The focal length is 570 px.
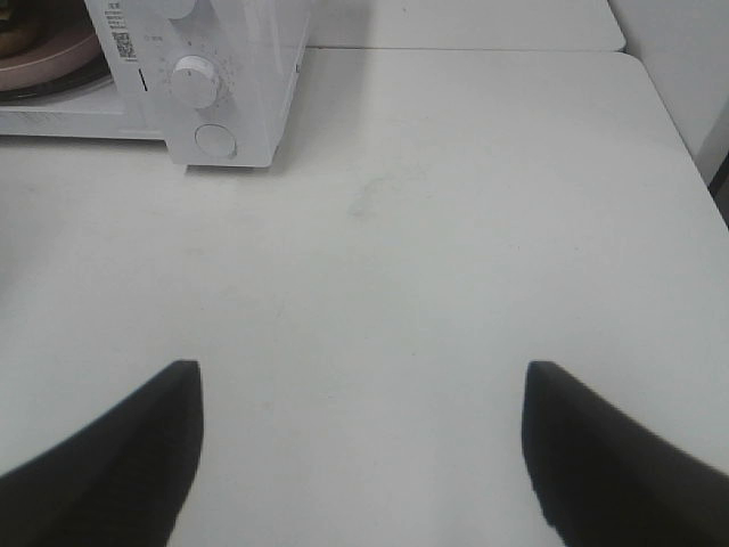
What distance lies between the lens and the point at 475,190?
0.528 meters

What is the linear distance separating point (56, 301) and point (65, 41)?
11.47 inches

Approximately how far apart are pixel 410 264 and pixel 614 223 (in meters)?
0.186

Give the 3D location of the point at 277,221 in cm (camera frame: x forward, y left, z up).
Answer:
(50.5, 7.8, 2.6)

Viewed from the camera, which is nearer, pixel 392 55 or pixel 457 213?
pixel 457 213

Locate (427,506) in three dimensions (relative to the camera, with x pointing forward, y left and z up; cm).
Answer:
(34.2, -3.8, -15.2)

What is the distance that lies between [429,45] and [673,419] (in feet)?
1.661

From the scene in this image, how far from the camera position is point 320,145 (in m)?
0.577

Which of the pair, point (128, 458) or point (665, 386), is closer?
point (128, 458)

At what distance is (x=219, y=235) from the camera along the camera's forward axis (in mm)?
495

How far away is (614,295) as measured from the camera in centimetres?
44.6

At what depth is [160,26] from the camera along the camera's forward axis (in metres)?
0.431

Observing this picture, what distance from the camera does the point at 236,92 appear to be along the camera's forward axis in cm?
47.1

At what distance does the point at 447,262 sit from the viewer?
0.470 m

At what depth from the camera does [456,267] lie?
466 millimetres

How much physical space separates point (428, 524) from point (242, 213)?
30.2cm

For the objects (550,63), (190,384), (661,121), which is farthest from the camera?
(550,63)

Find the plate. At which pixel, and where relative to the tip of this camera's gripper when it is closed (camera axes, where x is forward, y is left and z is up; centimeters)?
(44, 64), offset (40.2, 29.1, 20.1)
